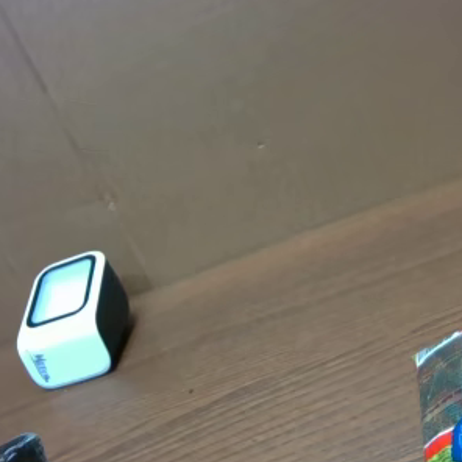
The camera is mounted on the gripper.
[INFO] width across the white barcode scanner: 11.6 cm
